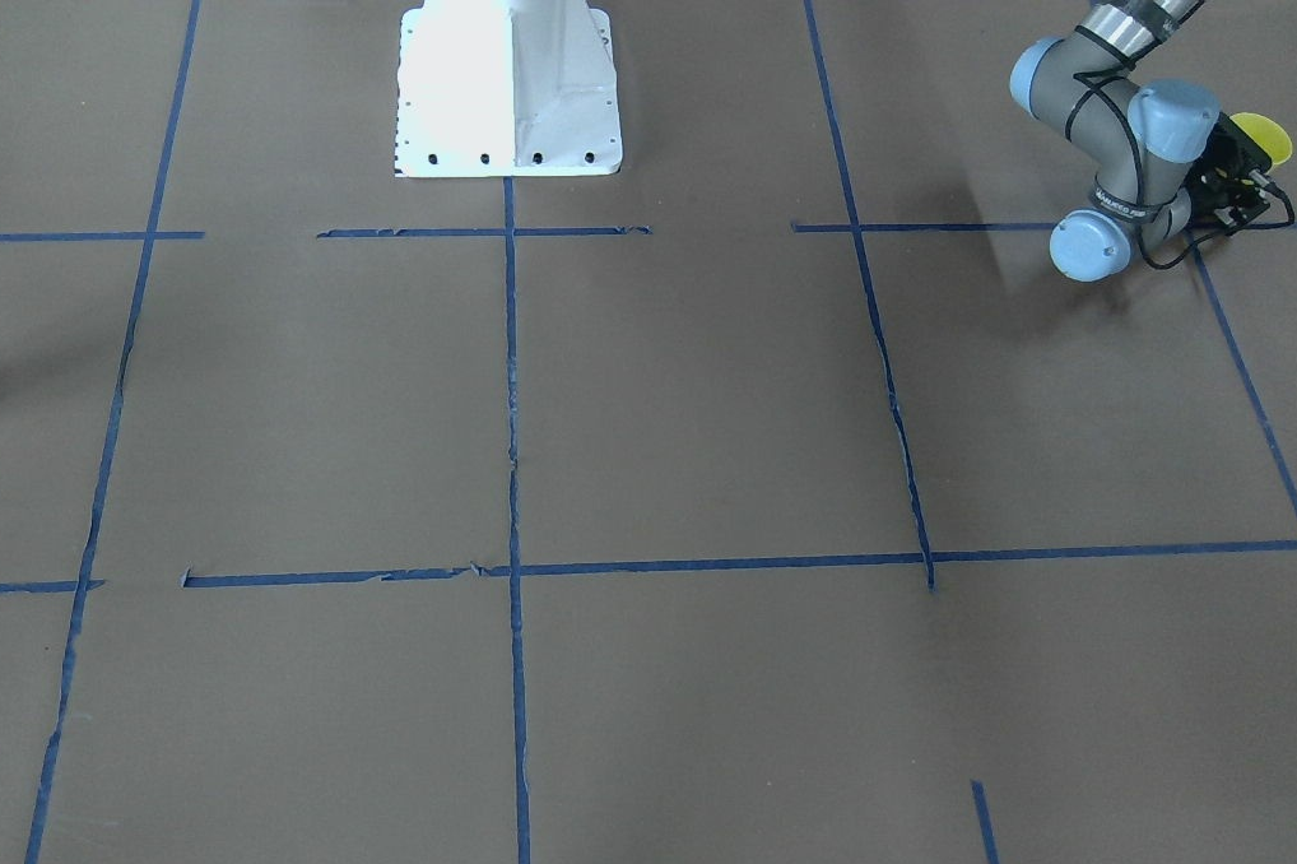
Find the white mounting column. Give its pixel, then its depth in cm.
(487, 88), 99.7 cm
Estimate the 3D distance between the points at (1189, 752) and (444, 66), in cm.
103.7
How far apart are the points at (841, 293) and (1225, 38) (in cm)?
72.7
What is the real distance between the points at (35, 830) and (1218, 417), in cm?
120.7
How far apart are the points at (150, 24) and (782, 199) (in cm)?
81.4
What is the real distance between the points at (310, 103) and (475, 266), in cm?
31.6
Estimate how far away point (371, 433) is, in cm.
88.7
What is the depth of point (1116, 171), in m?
0.873
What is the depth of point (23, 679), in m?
0.778
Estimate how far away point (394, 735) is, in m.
0.775
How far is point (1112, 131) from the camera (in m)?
0.864
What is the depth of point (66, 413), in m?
0.881
